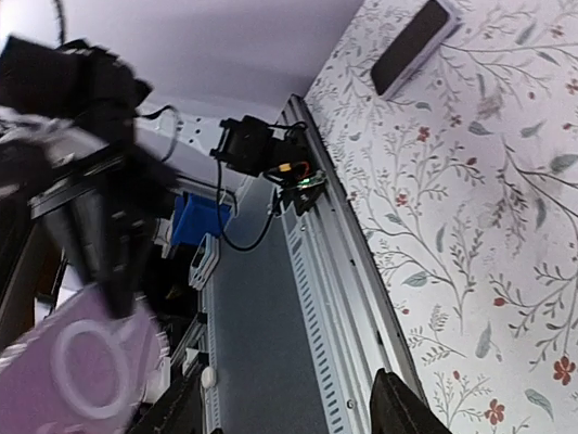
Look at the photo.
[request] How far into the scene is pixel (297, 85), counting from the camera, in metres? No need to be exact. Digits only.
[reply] 0.76
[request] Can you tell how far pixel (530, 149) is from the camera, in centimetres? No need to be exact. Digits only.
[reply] 26
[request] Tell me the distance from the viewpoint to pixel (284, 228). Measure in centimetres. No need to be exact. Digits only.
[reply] 62
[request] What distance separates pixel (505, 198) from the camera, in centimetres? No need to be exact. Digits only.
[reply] 27
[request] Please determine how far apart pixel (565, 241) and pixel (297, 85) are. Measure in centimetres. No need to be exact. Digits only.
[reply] 65
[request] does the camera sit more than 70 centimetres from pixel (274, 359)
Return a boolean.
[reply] false
